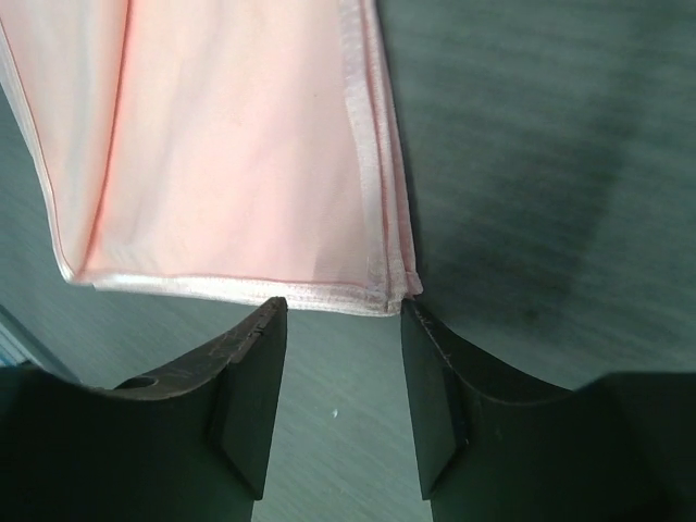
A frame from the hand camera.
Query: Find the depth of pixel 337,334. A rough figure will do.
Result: 178 mm
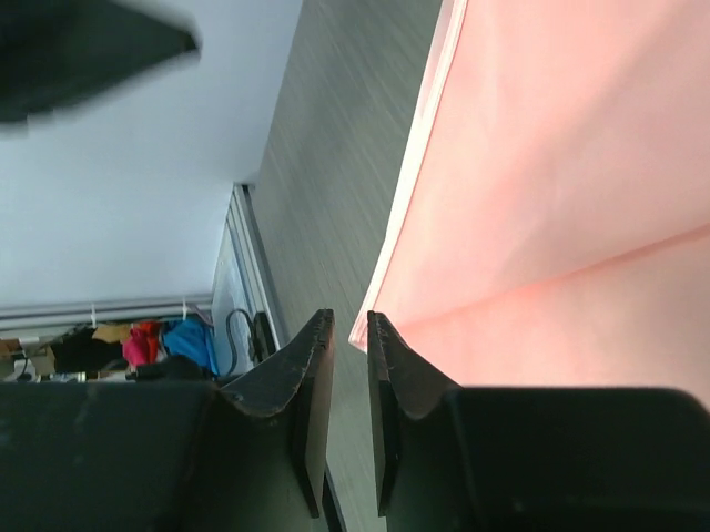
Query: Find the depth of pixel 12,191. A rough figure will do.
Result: 527 mm
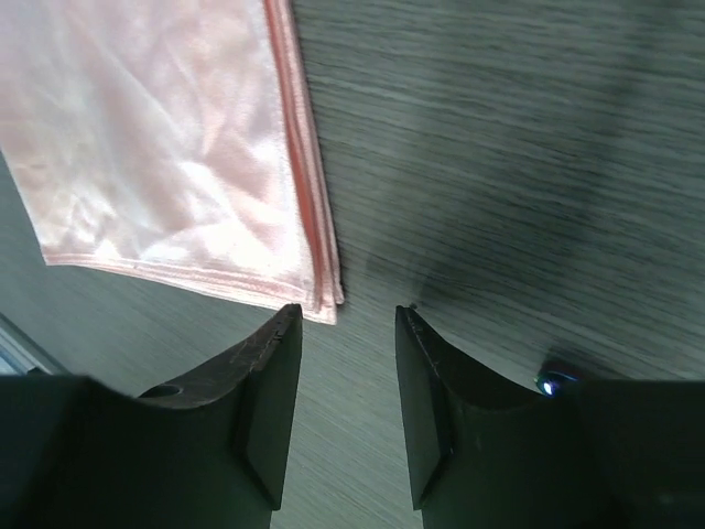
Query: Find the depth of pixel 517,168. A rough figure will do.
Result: 118 mm
